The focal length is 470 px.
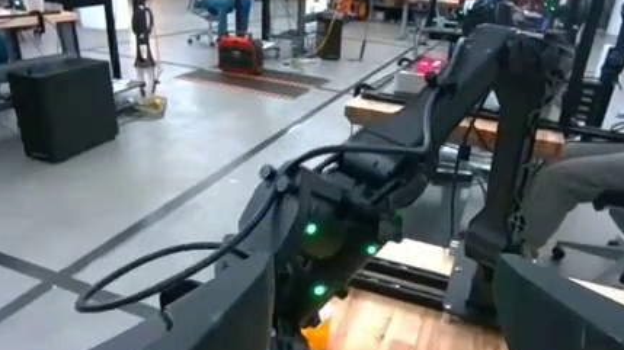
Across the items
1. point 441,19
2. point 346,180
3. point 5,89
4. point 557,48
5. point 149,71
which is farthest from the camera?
point 149,71

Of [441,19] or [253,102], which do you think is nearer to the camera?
[441,19]

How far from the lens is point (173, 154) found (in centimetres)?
338.1

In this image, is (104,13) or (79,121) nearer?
(79,121)

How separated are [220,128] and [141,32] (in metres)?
1.13

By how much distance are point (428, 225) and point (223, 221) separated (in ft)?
3.58

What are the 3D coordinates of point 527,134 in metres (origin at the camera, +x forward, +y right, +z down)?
(0.479, 0.226, -0.043)

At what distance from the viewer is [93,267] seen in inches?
85.32

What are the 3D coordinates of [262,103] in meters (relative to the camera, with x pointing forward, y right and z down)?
(4.527, -0.457, -0.667)

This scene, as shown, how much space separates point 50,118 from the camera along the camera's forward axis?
3032mm

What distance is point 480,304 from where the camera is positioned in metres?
0.68

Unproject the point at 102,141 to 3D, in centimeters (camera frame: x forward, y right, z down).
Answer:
(346.7, -147.6, -23.3)

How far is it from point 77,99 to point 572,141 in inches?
115.53

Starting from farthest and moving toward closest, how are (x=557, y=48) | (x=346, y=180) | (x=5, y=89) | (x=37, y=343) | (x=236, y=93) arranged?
(x=236, y=93) > (x=5, y=89) > (x=37, y=343) > (x=557, y=48) > (x=346, y=180)

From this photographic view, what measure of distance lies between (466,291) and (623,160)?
1.25 metres

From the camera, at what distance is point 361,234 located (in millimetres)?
373

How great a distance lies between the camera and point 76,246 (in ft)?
7.62

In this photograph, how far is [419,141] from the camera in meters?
0.41

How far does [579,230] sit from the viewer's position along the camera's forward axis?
7.532ft

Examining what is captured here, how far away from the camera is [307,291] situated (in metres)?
0.39

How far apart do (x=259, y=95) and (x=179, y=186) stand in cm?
205.0

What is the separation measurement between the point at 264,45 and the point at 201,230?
365.9cm

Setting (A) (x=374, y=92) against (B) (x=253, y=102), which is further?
(B) (x=253, y=102)
